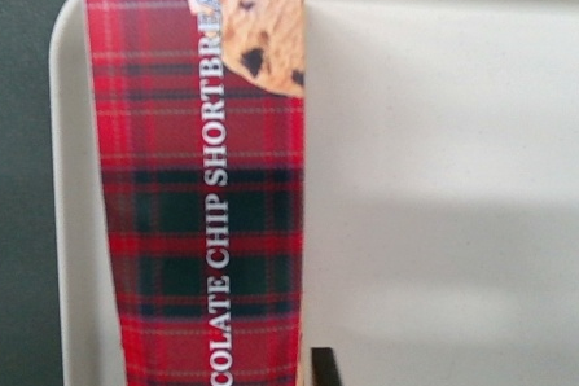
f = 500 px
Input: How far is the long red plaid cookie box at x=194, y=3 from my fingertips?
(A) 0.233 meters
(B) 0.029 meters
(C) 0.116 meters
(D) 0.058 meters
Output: C
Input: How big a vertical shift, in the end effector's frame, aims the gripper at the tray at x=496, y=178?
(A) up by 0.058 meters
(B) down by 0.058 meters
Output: A
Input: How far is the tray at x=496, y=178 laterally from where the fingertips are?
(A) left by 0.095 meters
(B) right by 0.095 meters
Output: B
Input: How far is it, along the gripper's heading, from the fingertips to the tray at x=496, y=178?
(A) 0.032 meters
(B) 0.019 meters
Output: A
